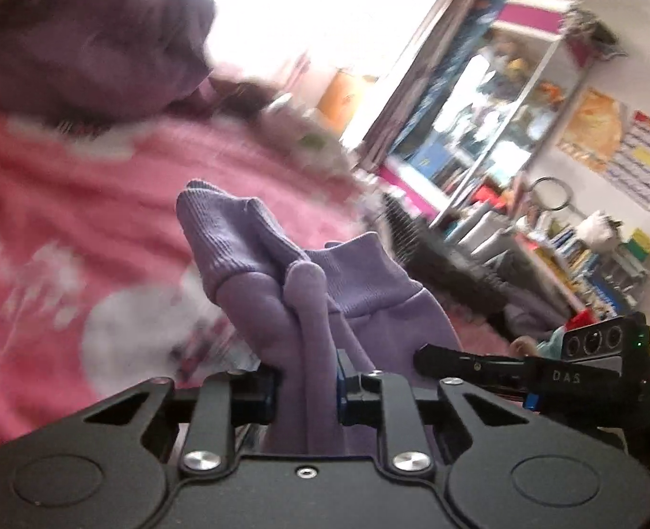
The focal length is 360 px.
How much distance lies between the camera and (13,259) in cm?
16.3

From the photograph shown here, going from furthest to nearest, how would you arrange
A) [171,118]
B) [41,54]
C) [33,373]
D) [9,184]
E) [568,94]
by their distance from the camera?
[568,94]
[171,118]
[41,54]
[9,184]
[33,373]

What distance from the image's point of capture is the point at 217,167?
1.540 ft

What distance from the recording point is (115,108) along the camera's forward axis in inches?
15.21

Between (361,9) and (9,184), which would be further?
(361,9)

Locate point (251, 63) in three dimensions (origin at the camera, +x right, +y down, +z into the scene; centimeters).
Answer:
(-66.6, -189.9, 291.4)

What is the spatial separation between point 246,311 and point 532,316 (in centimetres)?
60.5

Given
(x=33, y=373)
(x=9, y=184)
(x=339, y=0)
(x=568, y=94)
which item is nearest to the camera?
(x=33, y=373)

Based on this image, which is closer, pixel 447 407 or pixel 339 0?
pixel 447 407

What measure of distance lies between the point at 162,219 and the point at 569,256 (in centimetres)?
164.0

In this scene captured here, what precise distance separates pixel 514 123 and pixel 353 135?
1064mm

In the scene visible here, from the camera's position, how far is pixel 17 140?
0.245 meters

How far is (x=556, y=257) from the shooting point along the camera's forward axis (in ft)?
4.002

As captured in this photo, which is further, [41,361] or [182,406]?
[41,361]

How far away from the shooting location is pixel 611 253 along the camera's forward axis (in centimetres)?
119.0

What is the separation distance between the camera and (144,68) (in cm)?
40.1

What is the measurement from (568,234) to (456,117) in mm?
1027

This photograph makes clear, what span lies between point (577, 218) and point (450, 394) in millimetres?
1848

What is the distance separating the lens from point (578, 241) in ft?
4.313

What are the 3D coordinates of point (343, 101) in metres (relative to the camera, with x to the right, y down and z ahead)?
(0.180, -1.496, 3.026)

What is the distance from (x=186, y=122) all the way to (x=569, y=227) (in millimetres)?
1630

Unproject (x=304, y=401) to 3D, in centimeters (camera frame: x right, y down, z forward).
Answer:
(-0.7, 4.5, 11.1)

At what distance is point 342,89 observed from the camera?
3092 millimetres
